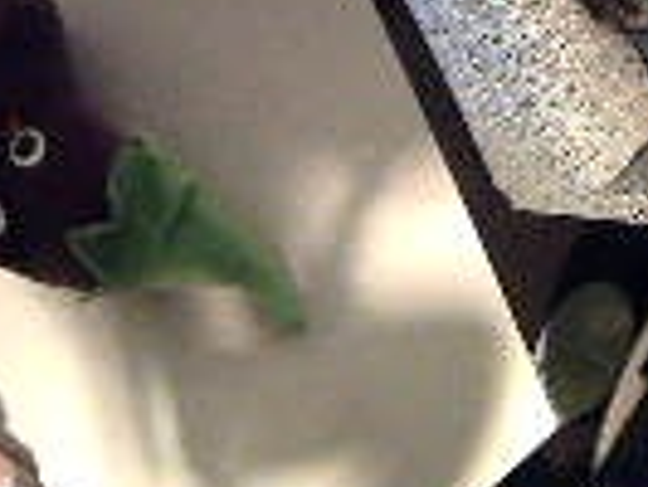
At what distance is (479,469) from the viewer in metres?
0.23

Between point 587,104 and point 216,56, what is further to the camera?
point 587,104

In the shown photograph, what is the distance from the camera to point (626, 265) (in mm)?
1179

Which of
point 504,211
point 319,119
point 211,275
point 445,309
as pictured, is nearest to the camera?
point 211,275

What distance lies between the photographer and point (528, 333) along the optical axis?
1.12m

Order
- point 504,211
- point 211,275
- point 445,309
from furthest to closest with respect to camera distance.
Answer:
point 504,211, point 445,309, point 211,275

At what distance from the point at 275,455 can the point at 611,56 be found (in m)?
0.87

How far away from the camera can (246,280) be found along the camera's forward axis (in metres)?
0.16

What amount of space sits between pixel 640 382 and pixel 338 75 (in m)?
0.99

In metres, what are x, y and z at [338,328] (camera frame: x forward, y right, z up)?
(0.195, 0.006, -0.045)

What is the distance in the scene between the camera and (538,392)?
0.747 feet

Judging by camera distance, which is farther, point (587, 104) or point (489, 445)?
point (587, 104)

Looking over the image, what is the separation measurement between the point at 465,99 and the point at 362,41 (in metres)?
0.81

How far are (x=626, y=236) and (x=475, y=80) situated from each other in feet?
3.39

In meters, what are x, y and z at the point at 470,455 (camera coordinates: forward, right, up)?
(0.222, 0.095, -0.153)

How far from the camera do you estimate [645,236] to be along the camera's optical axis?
1.19 meters

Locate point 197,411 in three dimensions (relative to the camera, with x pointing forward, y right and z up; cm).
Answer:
(18.6, -7.1, -8.4)

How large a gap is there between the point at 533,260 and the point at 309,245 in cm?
114.3

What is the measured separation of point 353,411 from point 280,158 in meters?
0.14

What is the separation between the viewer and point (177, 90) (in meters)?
0.17

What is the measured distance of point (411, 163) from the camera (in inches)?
7.54

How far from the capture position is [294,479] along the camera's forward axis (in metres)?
0.20

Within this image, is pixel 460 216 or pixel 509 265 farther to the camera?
pixel 509 265
